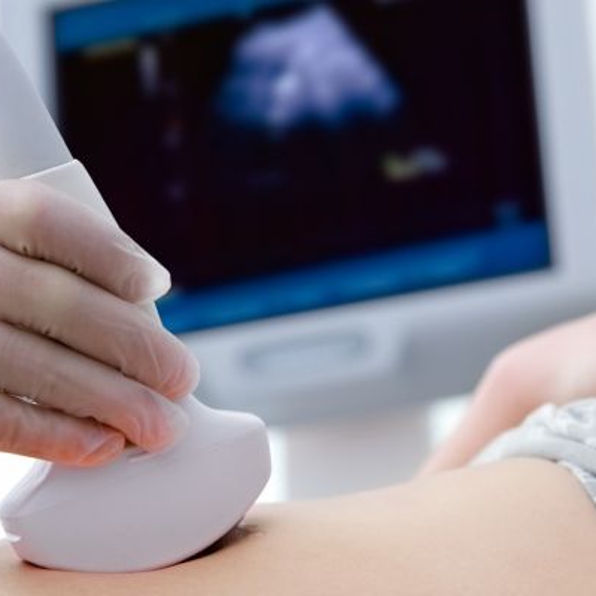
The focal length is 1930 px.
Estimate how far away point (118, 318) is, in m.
0.495
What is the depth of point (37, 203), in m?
0.486
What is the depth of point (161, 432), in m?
0.494
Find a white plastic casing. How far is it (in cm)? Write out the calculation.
Location: (137, 480)
Endpoints: (81, 164), (131, 569)
Size in pixels = √((131 − 81)² + (569 − 164)²) = 408 px
Real size ≈ 10.5 cm
Distance = focal length × real size ÷ size in pixels = 1930 × 10.5 ÷ 408 = 49.7 cm
